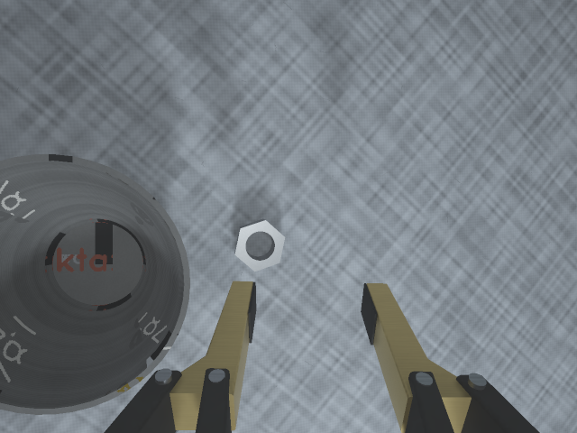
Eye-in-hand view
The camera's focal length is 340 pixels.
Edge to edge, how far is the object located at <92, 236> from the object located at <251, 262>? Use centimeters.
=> approx. 3.5 cm
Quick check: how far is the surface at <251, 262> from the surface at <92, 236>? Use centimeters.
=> approx. 8.7 cm
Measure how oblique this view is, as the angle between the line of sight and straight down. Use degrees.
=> approx. 11 degrees
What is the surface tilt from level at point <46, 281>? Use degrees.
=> approx. 57 degrees
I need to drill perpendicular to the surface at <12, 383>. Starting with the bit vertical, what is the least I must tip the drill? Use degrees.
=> approx. 64 degrees
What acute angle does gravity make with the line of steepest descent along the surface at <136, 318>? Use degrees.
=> approx. 32 degrees
